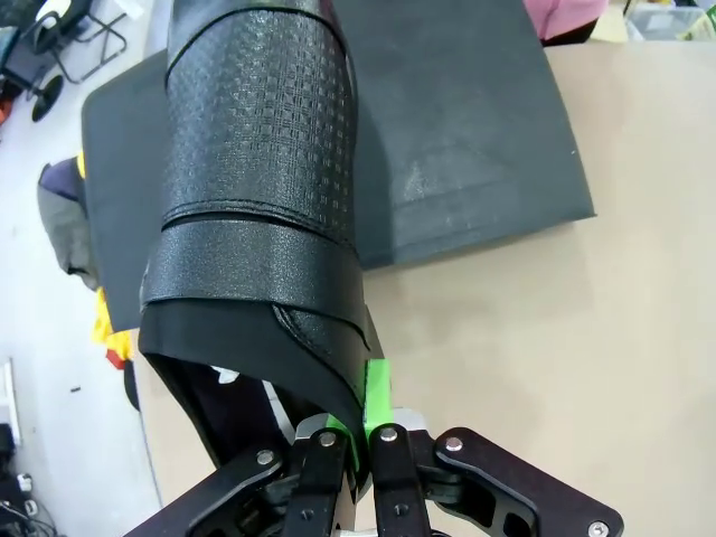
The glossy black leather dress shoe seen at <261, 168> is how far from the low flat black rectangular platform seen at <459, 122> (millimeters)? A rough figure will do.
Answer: 219 millimeters
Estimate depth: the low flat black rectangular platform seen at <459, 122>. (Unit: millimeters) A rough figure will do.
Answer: 280 millimeters
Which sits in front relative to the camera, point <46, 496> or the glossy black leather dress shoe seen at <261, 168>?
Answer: The glossy black leather dress shoe seen at <261, 168>
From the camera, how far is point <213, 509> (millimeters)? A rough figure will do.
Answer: 80 millimeters
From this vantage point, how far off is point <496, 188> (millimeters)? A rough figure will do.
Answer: 279 millimeters
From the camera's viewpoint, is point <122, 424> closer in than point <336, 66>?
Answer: No
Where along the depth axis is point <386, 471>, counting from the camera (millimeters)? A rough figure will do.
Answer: 88 millimeters
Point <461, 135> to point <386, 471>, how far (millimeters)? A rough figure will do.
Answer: 253 millimeters
